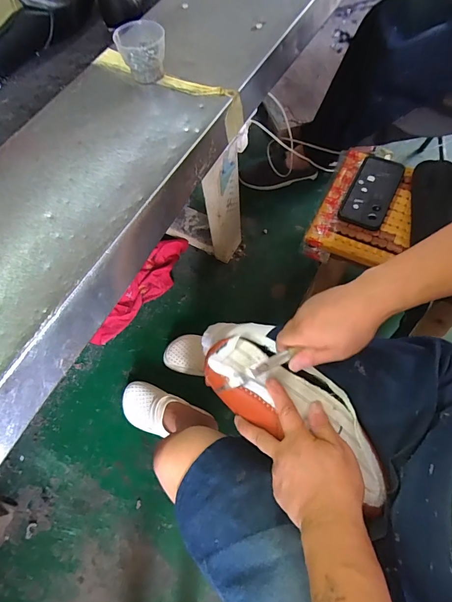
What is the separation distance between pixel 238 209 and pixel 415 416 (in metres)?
0.742

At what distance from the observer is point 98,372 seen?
1.040 m

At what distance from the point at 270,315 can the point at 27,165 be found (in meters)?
0.802

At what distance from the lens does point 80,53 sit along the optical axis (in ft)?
1.907

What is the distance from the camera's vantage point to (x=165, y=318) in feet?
3.615

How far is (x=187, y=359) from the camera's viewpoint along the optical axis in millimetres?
969

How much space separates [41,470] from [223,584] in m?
0.765

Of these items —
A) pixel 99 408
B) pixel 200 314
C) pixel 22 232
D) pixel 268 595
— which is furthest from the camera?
pixel 200 314

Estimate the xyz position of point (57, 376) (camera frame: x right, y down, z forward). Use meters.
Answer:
(-0.170, 0.077, 0.355)

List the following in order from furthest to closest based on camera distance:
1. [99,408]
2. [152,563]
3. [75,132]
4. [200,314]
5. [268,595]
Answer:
1. [200,314]
2. [99,408]
3. [152,563]
4. [75,132]
5. [268,595]

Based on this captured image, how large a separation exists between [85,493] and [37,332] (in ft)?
2.512

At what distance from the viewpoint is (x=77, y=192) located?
40.9 centimetres

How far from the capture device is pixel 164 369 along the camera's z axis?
1.050 metres

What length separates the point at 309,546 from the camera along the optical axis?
1.045ft

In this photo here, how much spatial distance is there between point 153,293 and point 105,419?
1.306 ft

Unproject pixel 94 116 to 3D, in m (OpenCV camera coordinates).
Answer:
(-0.169, -0.237, 0.452)

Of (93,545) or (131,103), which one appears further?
(93,545)

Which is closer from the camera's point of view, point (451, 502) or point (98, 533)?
point (451, 502)

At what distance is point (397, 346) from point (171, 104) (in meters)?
0.429

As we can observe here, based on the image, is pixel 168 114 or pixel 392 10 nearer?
pixel 168 114

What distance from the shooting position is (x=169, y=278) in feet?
3.715

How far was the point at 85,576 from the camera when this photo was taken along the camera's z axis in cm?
83.7

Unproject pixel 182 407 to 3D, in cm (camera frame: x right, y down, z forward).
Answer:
(-11.2, 27.2, 89.8)
